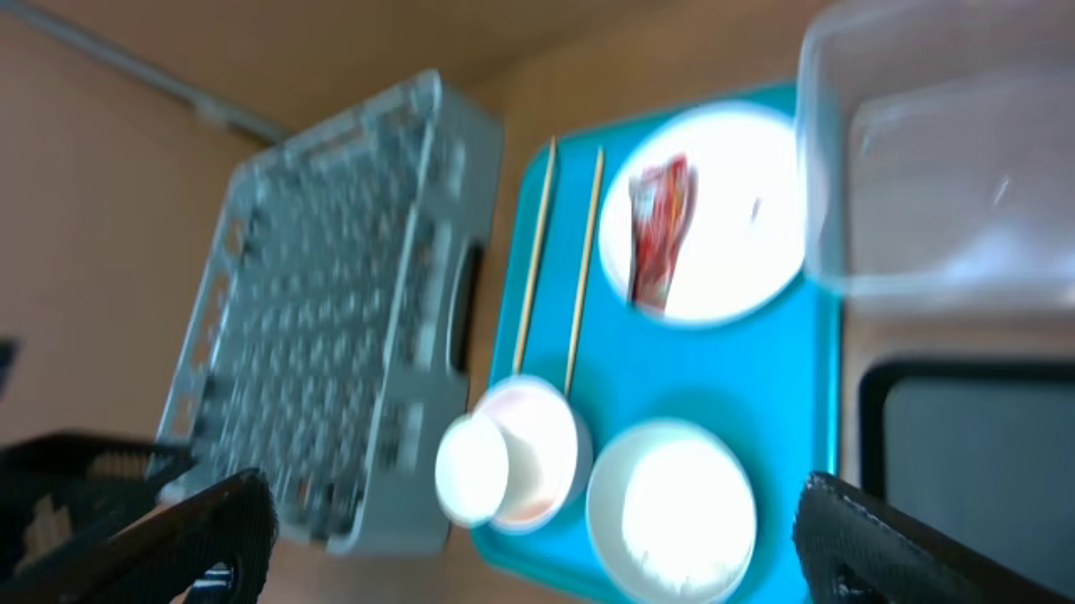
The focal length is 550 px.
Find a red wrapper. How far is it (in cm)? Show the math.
Location: (662, 190)
Endpoints: (662, 166), (662, 309)
Size in the image = 309 - 166 = 143 px
True size: about 12.7 cm
Depth = focal length * true size / size in the image = 550 * 12.7 / 143 = 48.8 cm
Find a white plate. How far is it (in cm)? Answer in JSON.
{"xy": [744, 242], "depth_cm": 42.7}
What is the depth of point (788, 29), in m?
0.467
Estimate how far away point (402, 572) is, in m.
0.552
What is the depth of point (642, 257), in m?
0.467
